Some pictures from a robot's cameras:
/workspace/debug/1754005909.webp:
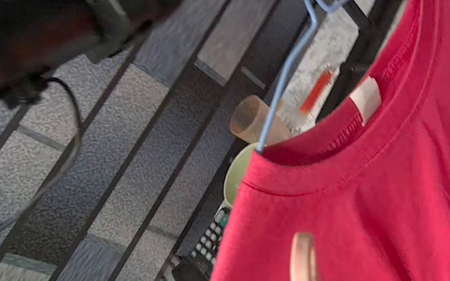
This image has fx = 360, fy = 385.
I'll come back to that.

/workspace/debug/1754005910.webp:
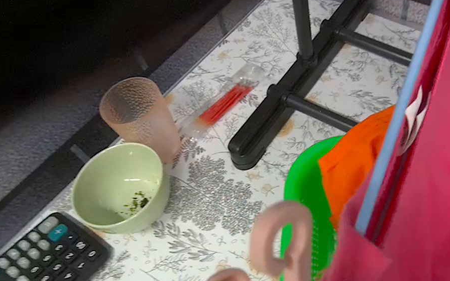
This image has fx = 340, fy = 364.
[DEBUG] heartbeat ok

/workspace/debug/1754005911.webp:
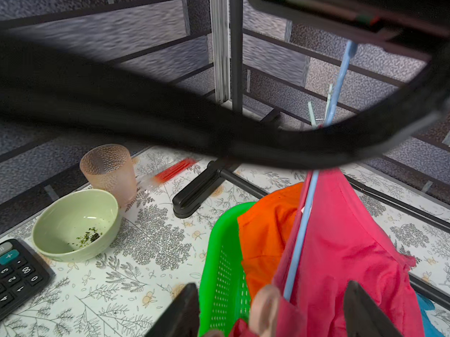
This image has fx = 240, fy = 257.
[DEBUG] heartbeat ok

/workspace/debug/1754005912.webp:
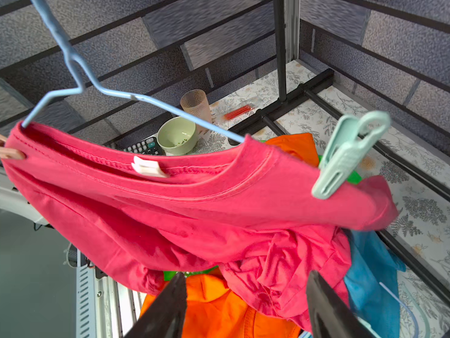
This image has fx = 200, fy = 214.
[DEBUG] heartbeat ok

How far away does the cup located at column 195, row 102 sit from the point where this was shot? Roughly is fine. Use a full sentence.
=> The camera is separated from the cup located at column 195, row 102 by 63 centimetres.
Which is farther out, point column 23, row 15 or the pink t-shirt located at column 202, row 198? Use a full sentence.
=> Ranking point column 23, row 15 and the pink t-shirt located at column 202, row 198 by depth, the farther comes out as point column 23, row 15.
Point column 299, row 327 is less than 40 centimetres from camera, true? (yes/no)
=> yes
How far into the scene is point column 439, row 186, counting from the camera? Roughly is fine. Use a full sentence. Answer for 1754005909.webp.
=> The distance from the camera to point column 439, row 186 is 23 centimetres.
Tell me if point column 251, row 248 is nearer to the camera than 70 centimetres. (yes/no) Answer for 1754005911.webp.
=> yes
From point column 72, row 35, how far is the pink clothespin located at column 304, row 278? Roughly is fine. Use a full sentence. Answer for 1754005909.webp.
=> In the real scene, point column 72, row 35 and the pink clothespin located at column 304, row 278 are separated by 13 centimetres, point to point.
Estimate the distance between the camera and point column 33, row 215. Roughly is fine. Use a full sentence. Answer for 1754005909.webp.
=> The picture puts point column 33, row 215 at a depth of 69 centimetres.
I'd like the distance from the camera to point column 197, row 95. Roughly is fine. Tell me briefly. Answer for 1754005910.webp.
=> The depth at point column 197, row 95 is 62 centimetres.
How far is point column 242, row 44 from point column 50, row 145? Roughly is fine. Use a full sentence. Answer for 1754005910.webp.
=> Point column 242, row 44 and point column 50, row 145 sit about 35 centimetres from each other.
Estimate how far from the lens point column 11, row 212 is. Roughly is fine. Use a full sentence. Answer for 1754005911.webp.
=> The camera is separated from point column 11, row 212 by 56 centimetres.
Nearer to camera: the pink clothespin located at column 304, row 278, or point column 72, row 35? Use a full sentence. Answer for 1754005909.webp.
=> From the camera's viewpoint, the closer of the pink clothespin located at column 304, row 278 and point column 72, row 35 is the pink clothespin located at column 304, row 278.
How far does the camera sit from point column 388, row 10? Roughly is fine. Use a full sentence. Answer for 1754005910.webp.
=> Measured from the camera, point column 388, row 10 is 63 centimetres away.
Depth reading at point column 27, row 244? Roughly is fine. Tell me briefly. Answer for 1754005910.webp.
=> The depth at point column 27, row 244 is 50 centimetres.
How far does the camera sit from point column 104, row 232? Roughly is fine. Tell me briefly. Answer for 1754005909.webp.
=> Point column 104, row 232 sits 75 centimetres from the camera.
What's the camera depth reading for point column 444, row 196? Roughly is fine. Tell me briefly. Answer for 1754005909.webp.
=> Point column 444, row 196 sits 23 centimetres from the camera.
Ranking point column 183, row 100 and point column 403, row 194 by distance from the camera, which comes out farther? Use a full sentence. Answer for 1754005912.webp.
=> Of point column 183, row 100 and point column 403, row 194, the one sitting further away is point column 183, row 100.
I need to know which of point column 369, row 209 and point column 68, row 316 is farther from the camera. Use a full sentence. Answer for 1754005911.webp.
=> Between point column 369, row 209 and point column 68, row 316, the greater distance from the camera belongs to point column 369, row 209.
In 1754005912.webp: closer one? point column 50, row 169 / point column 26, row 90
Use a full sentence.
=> Of point column 50, row 169 and point column 26, row 90, the lower depth value goes to point column 50, row 169.
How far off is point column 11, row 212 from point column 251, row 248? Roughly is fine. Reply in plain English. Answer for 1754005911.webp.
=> Straight-line distance, point column 251, row 248 to point column 11, row 212: 49 centimetres.
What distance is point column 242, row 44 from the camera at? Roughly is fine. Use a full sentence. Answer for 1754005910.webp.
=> The camera sees point column 242, row 44 at a depth of 67 centimetres.
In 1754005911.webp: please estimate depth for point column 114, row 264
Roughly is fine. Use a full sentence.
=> By my estimate, point column 114, row 264 is 45 centimetres from the camera.
